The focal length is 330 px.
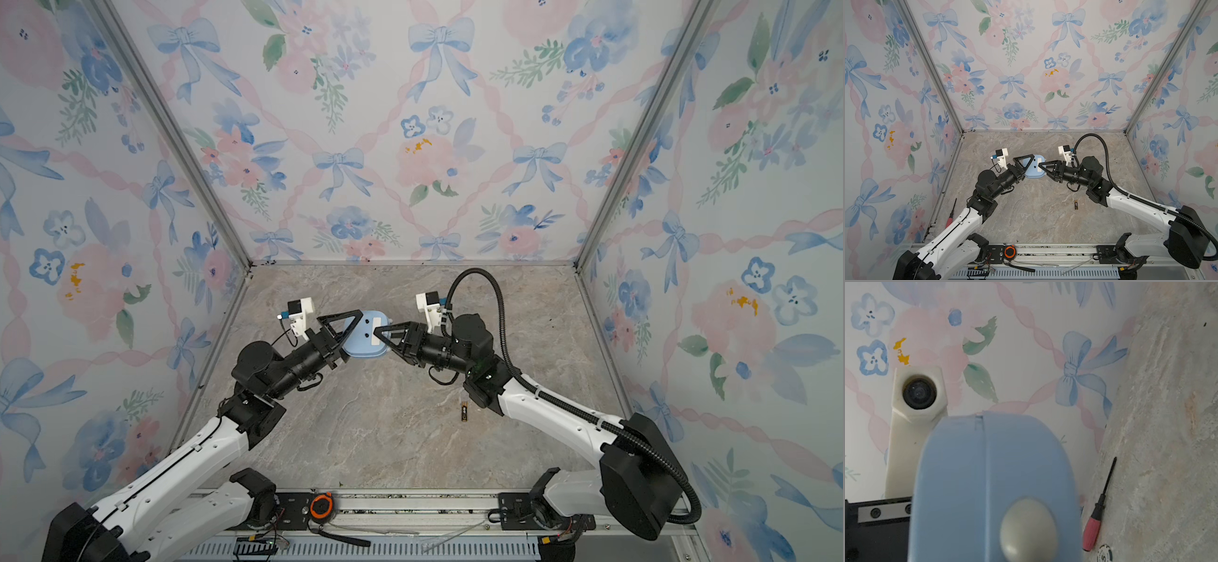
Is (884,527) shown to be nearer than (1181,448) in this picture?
Yes

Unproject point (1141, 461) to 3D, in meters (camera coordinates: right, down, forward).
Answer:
(0.166, 0.057, 0.526)

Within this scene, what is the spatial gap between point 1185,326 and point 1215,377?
107mm

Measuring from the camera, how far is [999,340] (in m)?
0.642

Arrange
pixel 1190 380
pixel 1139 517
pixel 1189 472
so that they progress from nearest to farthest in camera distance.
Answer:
pixel 1189 472 → pixel 1190 380 → pixel 1139 517

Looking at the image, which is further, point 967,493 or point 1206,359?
point 1206,359

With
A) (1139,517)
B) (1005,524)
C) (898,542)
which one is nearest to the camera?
(1005,524)

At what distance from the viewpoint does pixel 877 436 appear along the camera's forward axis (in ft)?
1.978

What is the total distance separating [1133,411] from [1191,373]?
0.123m

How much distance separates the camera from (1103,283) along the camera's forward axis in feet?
2.236

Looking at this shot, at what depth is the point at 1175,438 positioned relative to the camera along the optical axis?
47.0 centimetres

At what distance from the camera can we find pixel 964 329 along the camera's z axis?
0.622 m

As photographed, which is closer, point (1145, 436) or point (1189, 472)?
point (1189, 472)

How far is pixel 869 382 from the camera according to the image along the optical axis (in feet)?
1.924

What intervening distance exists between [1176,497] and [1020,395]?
1.113 ft

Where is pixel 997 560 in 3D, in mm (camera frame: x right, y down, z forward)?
(-7, 27, 68)

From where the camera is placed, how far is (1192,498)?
41.7 centimetres

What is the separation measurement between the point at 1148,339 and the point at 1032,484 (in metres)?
0.561

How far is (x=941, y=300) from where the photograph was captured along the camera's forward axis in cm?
60.4

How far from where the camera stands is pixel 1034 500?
0.237 ft

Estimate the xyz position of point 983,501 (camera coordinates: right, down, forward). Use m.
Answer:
(-0.011, 0.016, 0.072)

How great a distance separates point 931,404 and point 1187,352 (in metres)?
0.403

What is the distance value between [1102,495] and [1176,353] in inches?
9.86
